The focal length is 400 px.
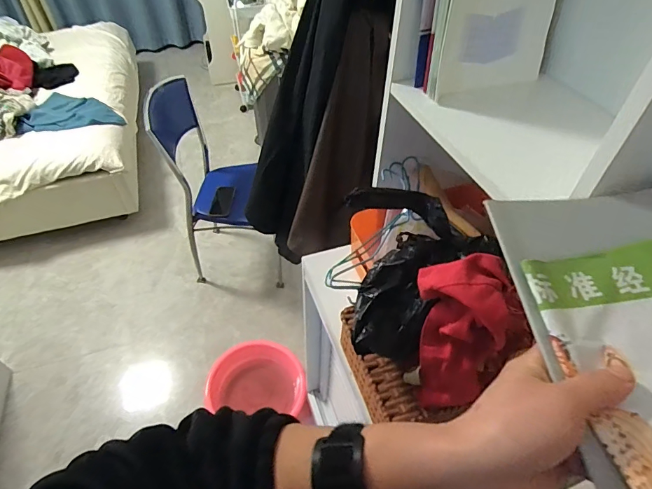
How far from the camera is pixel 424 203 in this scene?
57.5cm

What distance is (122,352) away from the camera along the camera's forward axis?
156.1 centimetres

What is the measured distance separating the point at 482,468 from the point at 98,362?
5.440 ft

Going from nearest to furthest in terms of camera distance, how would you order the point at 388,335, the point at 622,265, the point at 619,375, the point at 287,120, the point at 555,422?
the point at 555,422 < the point at 619,375 < the point at 622,265 < the point at 388,335 < the point at 287,120

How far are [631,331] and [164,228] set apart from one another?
2071mm

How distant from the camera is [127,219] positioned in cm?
205.0

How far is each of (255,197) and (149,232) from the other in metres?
1.279

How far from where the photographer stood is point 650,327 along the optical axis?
28.7 centimetres

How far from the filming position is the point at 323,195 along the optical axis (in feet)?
2.969

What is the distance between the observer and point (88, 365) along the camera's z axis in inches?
59.52

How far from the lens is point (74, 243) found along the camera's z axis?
188.0 cm

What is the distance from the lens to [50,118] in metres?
1.893

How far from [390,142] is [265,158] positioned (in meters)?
0.354

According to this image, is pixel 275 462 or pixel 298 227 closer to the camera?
pixel 275 462

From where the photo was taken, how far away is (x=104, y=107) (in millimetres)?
2014

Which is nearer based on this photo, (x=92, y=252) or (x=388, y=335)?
(x=388, y=335)

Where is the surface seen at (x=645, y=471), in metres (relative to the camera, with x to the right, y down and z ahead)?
(0.170, 0.122, 0.230)

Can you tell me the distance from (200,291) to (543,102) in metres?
1.502

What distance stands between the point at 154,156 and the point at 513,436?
8.469 ft

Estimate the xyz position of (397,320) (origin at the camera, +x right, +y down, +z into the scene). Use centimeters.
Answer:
(9.6, 10.4, 56.0)

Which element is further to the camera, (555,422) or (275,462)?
(275,462)

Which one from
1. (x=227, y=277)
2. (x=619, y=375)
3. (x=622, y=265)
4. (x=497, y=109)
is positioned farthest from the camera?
(x=227, y=277)

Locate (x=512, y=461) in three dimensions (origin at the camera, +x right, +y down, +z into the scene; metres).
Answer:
(0.102, 0.120, 0.231)
